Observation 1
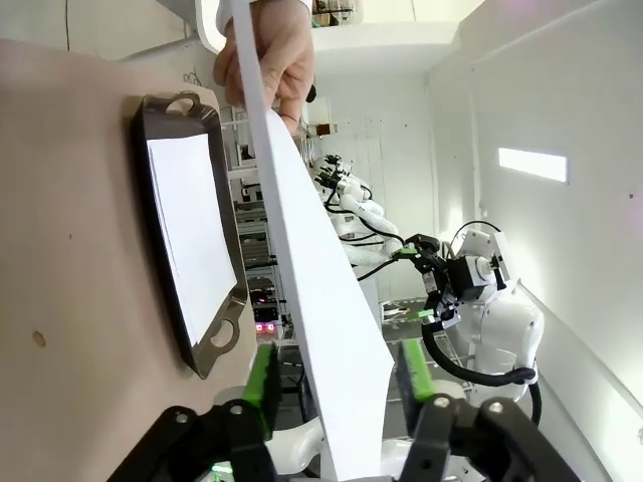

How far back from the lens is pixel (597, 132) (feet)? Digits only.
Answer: 5.3
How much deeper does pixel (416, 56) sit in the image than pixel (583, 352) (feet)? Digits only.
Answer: 6.0
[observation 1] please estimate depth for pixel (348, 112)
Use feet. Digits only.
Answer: 14.9
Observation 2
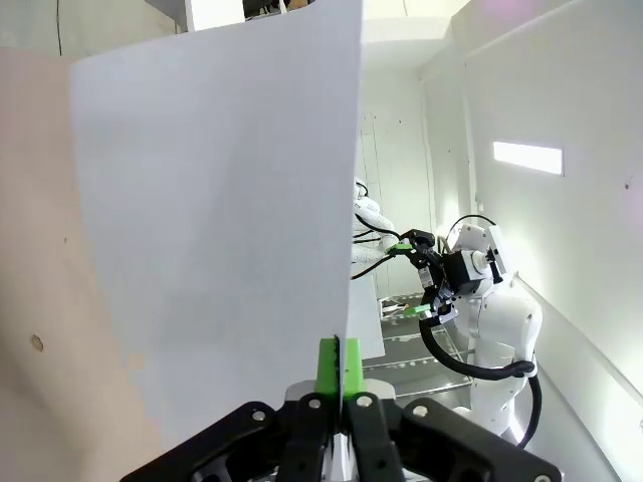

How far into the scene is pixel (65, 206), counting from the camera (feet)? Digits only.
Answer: 0.9
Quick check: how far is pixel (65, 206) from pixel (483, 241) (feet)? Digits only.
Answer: 1.8
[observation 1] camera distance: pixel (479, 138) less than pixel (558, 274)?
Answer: No.
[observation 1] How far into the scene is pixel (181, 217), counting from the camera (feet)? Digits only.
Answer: 1.6
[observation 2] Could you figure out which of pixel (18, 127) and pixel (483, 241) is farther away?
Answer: pixel (483, 241)
